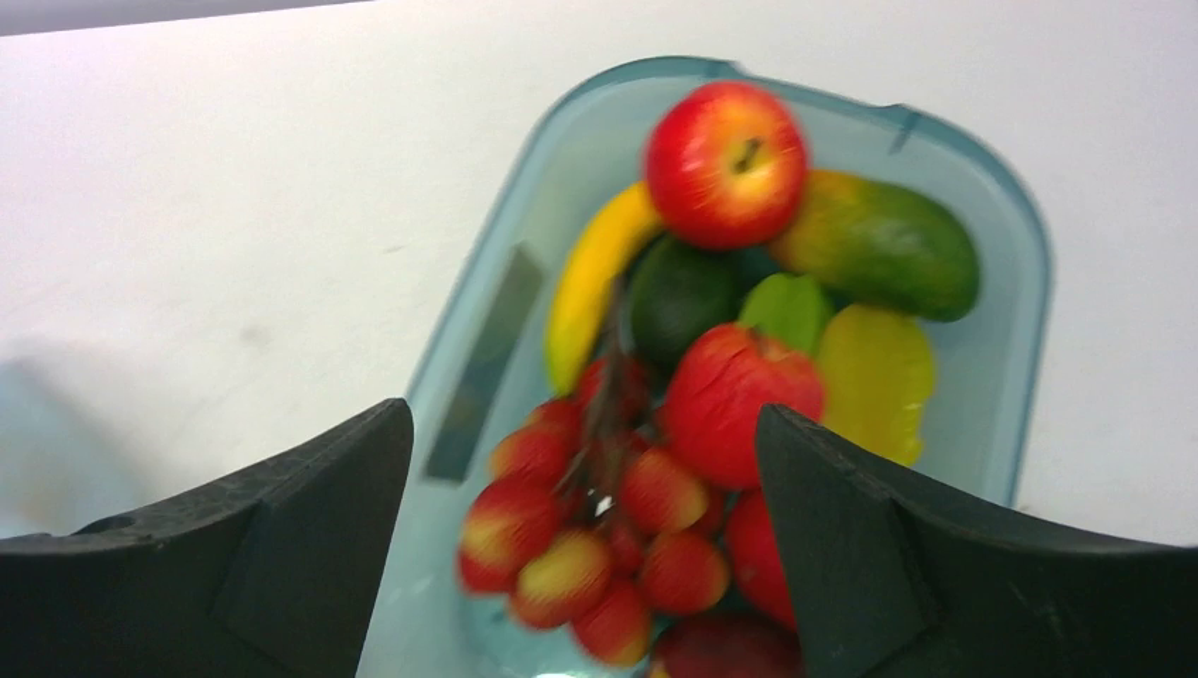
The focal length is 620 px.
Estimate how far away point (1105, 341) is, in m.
0.337
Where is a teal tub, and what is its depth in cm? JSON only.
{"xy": [622, 78], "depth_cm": 32.2}
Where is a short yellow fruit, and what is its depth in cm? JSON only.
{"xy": [594, 276], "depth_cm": 33.7}
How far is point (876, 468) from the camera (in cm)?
9.9
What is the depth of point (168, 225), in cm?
41.5
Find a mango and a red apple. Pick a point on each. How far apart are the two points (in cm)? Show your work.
Mango: at (876, 240), depth ≈ 28.9 cm
Red apple: at (725, 163), depth ≈ 27.4 cm
Gap in the image plane ≈ 8.1 cm
Depth gap = 28.9 - 27.4 = 1.5 cm
Distance = √(gap in the image plane² + depth gap²) = √(8.1² + 1.5²) = 8.2 cm
